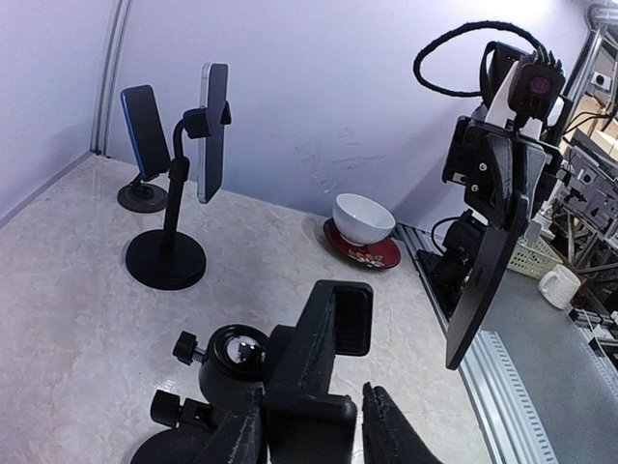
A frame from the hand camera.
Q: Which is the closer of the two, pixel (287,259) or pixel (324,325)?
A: Of pixel (287,259) and pixel (324,325), the shallower in depth is pixel (324,325).
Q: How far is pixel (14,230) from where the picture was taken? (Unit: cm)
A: Seen from the camera, pixel (14,230) lies at a depth of 35.8 cm.
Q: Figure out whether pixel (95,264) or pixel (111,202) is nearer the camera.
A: Of pixel (95,264) and pixel (111,202), the one nearer the lens is pixel (95,264).
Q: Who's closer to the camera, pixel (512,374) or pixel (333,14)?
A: Between pixel (512,374) and pixel (333,14), the one that comes first in depth is pixel (512,374).
